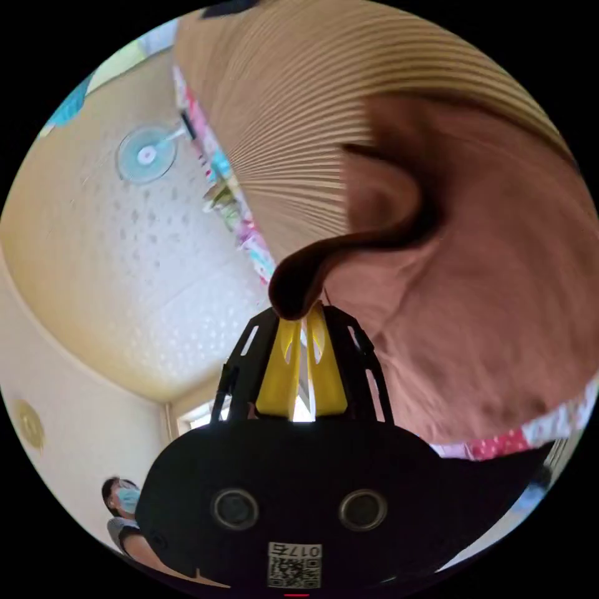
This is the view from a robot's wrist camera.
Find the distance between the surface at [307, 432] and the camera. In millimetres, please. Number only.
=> 46
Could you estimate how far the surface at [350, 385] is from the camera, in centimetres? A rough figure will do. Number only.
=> 7
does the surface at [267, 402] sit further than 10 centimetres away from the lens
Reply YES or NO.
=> NO
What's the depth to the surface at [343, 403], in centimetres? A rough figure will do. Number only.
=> 6
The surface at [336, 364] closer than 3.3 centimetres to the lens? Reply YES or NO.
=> NO
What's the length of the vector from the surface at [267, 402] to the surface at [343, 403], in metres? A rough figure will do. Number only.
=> 0.03
